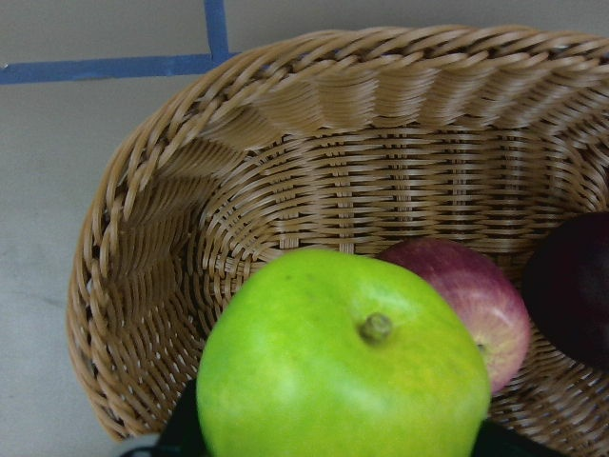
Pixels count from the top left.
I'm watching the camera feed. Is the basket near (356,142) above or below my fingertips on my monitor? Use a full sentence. The basket near (356,142) appears above the fingertips in the 2D image.
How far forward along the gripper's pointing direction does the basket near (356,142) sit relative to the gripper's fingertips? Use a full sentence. Along the gripper's pointing direction, the basket near (356,142) lies ahead of the fingertips by 9.4 cm.
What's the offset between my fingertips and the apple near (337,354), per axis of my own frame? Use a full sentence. The gripper-frame move from the fingertips to the apple near (337,354) is 0.4 cm to the left, 3.5 cm up and 5.4 cm back.
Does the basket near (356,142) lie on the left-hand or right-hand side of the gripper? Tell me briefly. The basket near (356,142) is positioned to the gripper's right.
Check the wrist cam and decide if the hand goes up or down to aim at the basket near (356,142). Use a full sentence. In my own camera frame, to point at the basket near (356,142) I have to go up.
